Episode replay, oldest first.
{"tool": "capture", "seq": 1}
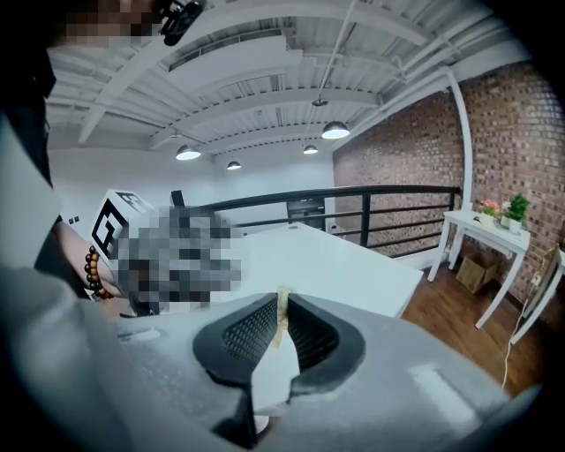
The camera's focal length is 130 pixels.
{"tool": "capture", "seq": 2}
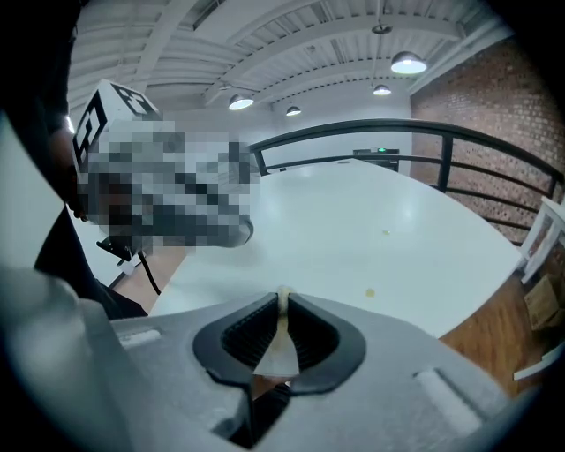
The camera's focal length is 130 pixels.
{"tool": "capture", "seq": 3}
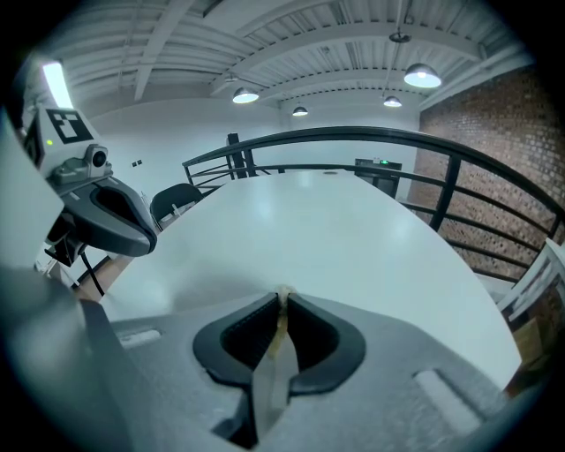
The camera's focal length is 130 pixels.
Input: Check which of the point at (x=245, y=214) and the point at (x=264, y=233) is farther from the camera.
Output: The point at (x=245, y=214).
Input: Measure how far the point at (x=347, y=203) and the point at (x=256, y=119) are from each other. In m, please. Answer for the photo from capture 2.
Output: Roughly 5.53 metres.
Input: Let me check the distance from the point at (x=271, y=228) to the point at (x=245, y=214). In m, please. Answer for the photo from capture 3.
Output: Roughly 0.10 metres.
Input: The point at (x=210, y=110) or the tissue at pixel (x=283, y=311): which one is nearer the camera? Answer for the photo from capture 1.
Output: The tissue at pixel (x=283, y=311).
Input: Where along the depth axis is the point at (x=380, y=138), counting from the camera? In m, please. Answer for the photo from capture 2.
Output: Roughly 3.63 metres.
